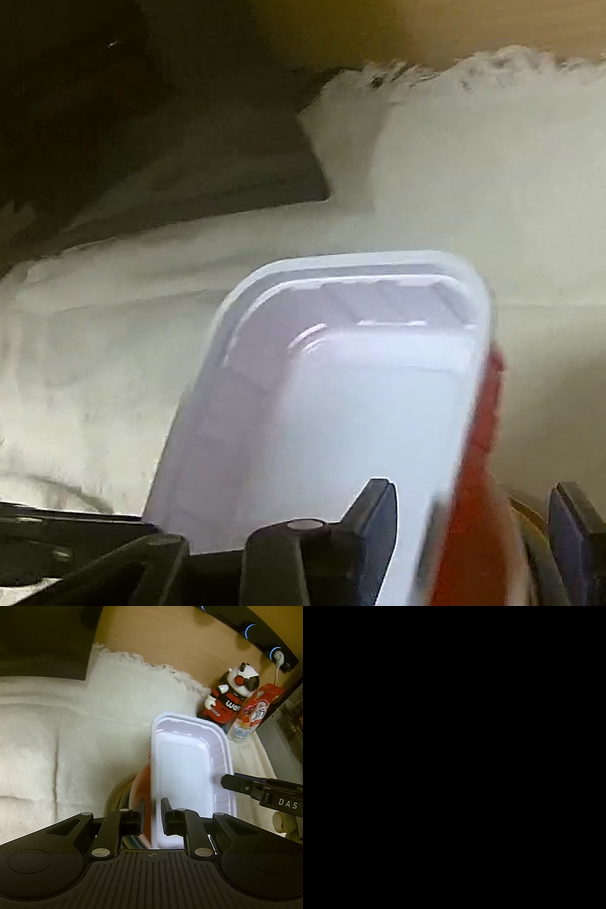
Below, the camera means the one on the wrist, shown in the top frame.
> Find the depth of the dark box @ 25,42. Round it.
50 centimetres.
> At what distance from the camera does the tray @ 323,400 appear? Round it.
19 centimetres.
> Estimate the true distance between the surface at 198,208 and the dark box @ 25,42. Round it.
22 centimetres.
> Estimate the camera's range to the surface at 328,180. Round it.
50 centimetres.
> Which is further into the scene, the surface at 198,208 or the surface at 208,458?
The surface at 198,208.
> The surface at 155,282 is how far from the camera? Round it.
57 centimetres.
